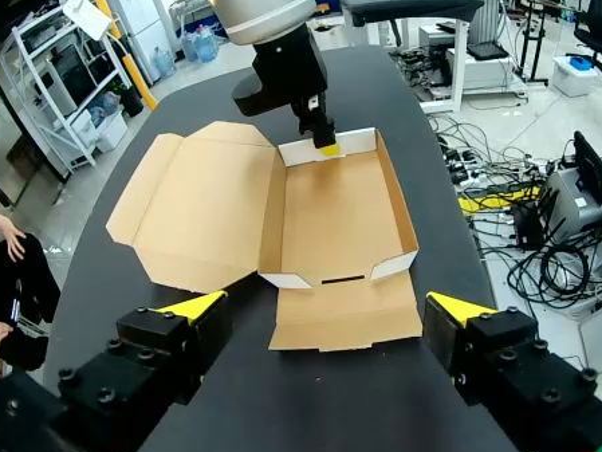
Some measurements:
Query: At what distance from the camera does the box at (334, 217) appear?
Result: 0.337 meters.
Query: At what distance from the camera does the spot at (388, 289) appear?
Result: 0.268 meters.
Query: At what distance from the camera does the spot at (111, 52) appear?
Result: 2.445 meters.
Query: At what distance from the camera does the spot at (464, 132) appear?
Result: 1.367 meters.
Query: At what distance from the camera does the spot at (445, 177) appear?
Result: 0.328 meters.
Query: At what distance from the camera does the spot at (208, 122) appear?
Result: 0.556 meters.
